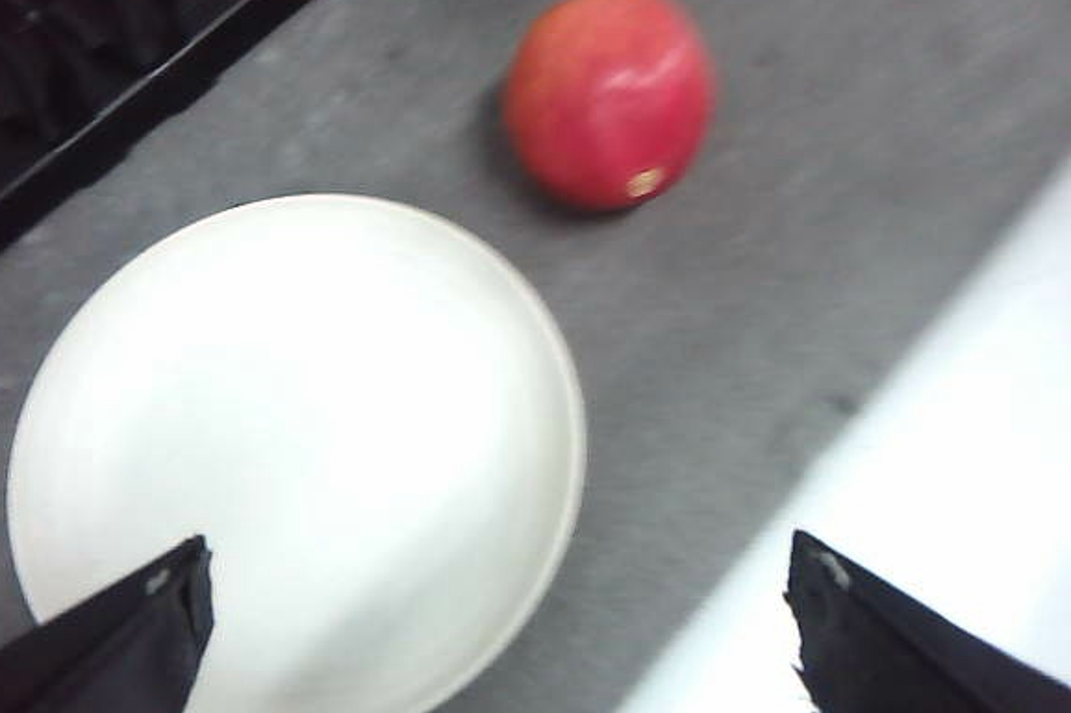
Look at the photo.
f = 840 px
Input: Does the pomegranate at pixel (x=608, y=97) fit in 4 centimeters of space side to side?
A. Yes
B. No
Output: B. No
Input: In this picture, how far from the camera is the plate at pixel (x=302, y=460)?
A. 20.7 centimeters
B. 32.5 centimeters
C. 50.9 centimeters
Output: B. 32.5 centimeters
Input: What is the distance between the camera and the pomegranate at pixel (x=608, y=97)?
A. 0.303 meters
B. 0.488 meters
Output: A. 0.303 meters
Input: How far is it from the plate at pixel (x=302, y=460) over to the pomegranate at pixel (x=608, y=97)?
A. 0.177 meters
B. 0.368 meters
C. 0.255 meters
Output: A. 0.177 meters
